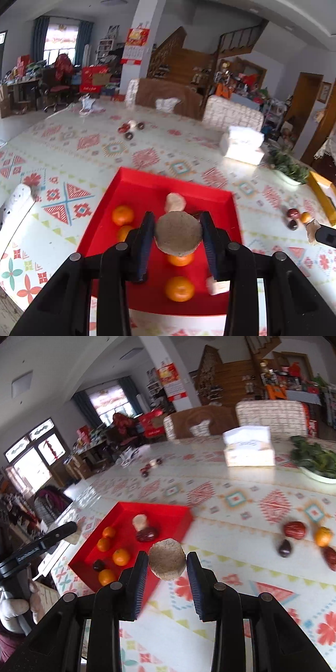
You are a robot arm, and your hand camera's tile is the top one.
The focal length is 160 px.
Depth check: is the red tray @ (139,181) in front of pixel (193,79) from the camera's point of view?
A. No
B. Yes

B. Yes

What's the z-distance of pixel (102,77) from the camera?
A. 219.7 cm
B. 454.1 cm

A. 219.7 cm

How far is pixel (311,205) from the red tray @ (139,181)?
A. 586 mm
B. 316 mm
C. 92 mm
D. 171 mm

A. 586 mm

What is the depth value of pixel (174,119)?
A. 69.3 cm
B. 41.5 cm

A. 69.3 cm

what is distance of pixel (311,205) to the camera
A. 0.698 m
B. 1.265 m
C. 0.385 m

C. 0.385 m

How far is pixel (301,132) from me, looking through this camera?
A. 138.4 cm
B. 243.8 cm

B. 243.8 cm

